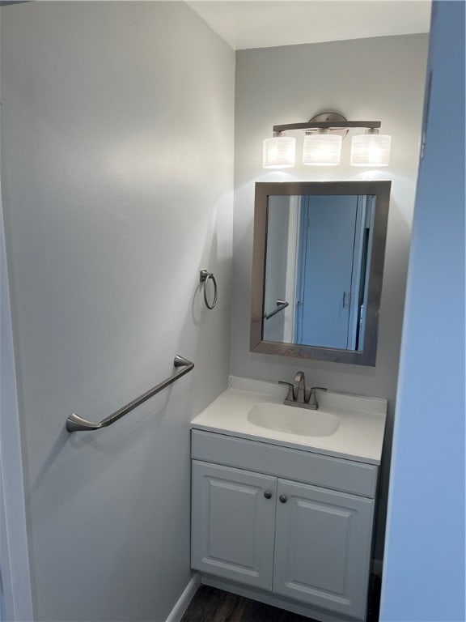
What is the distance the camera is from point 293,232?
2107 millimetres

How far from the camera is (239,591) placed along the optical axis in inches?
82.4

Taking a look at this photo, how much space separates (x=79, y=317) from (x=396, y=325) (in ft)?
4.68

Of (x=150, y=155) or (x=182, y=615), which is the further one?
(x=182, y=615)

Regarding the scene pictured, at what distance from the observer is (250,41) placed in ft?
6.40

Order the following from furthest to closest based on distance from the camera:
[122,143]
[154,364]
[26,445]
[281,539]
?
[281,539], [154,364], [122,143], [26,445]

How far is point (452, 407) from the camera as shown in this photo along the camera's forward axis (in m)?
0.57

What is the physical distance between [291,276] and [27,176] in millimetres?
1384

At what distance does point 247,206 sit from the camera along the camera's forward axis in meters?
2.18

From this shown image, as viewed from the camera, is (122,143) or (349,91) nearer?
(122,143)

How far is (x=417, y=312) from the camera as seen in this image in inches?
22.2

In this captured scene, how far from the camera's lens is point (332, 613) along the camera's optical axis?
192 cm

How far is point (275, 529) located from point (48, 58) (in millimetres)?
1809

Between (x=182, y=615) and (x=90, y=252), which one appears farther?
(x=182, y=615)

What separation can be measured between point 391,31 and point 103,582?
2.24 m

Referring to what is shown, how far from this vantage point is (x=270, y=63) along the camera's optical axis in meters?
2.03

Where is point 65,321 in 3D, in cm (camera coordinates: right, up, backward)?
(-42, -3, -112)

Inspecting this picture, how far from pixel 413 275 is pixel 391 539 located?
359 mm

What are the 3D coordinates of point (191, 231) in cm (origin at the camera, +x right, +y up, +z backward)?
(-16, 31, -177)

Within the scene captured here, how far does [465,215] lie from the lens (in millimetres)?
533

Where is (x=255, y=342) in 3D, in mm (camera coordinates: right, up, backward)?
(109, -153, -2221)

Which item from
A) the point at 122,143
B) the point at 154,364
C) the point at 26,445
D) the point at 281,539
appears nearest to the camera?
the point at 26,445

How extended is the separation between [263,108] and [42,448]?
5.61ft
